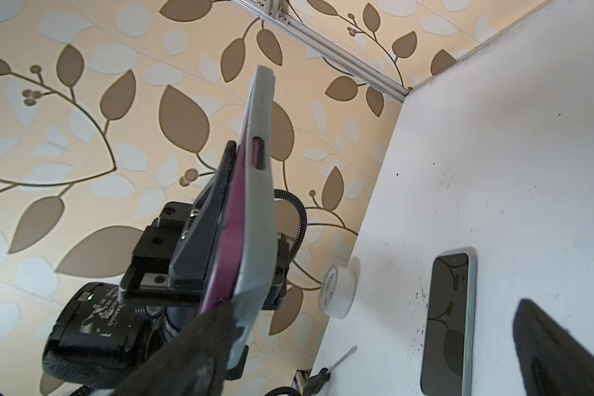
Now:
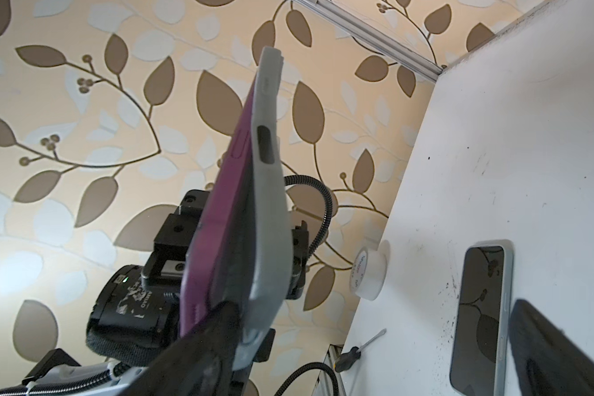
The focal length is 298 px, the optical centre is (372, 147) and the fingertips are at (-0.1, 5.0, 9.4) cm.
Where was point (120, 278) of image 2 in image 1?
[84, 295]
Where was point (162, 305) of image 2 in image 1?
[131, 322]
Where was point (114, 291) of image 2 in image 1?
[78, 309]
